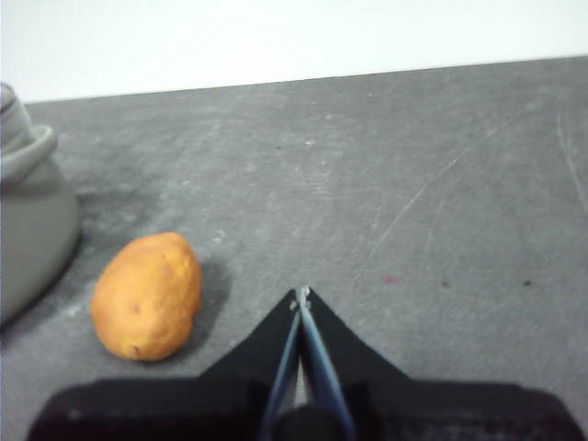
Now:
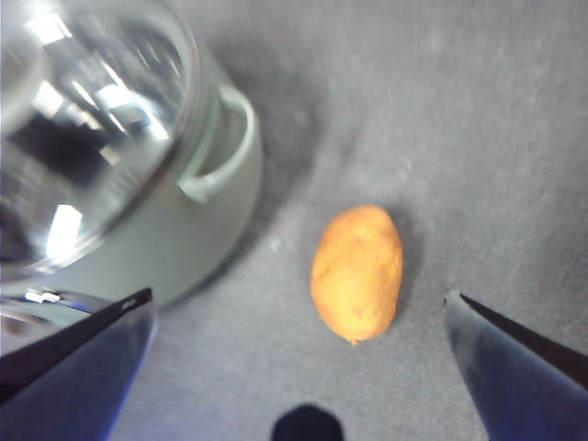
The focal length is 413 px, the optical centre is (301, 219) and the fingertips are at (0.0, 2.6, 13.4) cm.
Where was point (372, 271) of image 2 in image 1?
[155, 265]
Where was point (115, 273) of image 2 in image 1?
out of view
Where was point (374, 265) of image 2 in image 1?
[159, 260]
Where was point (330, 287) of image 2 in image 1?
[107, 286]
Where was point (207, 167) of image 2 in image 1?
out of view
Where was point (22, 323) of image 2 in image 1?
out of view
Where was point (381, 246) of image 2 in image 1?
[170, 249]
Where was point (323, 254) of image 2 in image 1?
[110, 268]
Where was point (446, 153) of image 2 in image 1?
[254, 223]
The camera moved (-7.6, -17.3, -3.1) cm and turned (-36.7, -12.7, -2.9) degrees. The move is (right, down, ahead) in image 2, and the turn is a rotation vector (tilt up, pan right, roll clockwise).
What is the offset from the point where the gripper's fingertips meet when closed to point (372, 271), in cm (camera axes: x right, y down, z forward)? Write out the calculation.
Match in image 1: (155, 265)
Lens distortion: small
Corrected for the turn = (155, 265) rotated by (36.7, 12.7, 2.9) degrees = (246, -25)
Shift in y = -25 - 271 = -296 px
Pixels from centre = -25 - 219 = -244 px
Depth = (focal length * move down - pixels from centre * move ahead) / shift = (413 * (-17.3) - (-244) * (-3.1)) / (-296) = (-7144.9 - 756.4) / (-296) = -7901.3 / (-296) = 26.7 cm
Right of the camera = (x - centre x) * depth / focal length = (372 - 301) * 26.7 / 413 = 4.6 cm
Down from the camera = (y - centre y) * depth / focal length = (271 - 219) * 26.7 / 413 = 3.4 cm
Offset = (right, down, depth) - fingertips = (4.6, 3.4, 26.7) - (0.0, 2.6, 13.4) = (4.6, 0.8, 13.3) cm
Would the fingertips close on that exact spot? no
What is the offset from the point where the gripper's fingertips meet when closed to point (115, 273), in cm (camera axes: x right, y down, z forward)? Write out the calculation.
Match in image 1: out of view, so can't triangulate
Estimated depth: about 25.8 cm
Right of the camera = (x - centre x) * depth / focal length = (115 - 301) * 25.8 / 413 = -11.6 cm
Down from the camera = (y - centre y) * depth / focal length = (273 - 219) * 25.8 / 413 = 3.4 cm
Offset = (right, down, depth) - fingertips = (-11.6, 3.4, 25.8) - (0.0, 2.6, 13.4) = (-11.6, 0.8, 12.4) cm
Would the fingertips close on that exact spot? no
